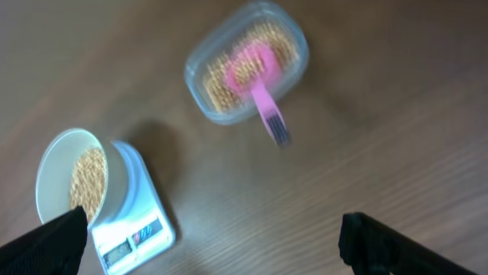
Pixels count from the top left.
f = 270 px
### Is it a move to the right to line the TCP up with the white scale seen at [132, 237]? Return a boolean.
false

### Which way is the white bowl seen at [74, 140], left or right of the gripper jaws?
left

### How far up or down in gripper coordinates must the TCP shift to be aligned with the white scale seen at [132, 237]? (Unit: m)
down: 0.282 m

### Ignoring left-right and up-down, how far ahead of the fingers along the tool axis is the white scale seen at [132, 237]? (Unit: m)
0.254 m

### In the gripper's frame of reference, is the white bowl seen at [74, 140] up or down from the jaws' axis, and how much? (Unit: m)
down: 0.143 m

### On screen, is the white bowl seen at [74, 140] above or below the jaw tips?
above

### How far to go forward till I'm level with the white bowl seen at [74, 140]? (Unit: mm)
331 mm

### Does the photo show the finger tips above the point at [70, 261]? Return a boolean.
true

